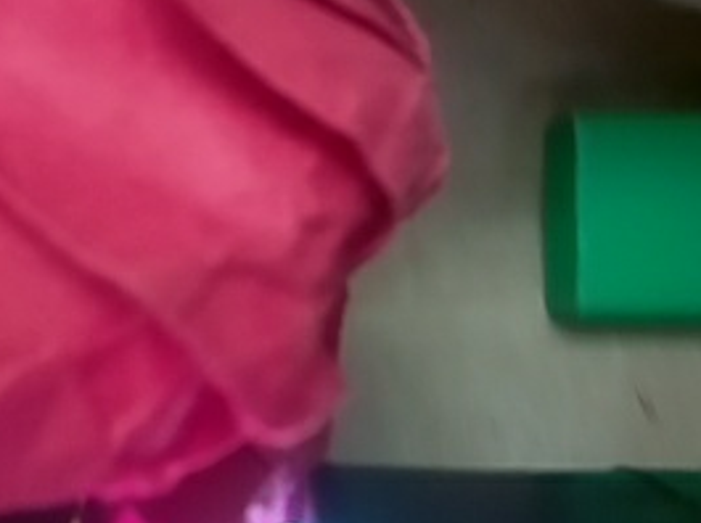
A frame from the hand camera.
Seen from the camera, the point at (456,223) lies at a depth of 14cm.
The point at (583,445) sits 13cm from the camera.
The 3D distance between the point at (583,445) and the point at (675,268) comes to 3cm.
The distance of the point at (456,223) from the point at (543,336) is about 2cm.
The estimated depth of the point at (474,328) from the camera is 14cm.
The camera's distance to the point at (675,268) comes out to 13cm.
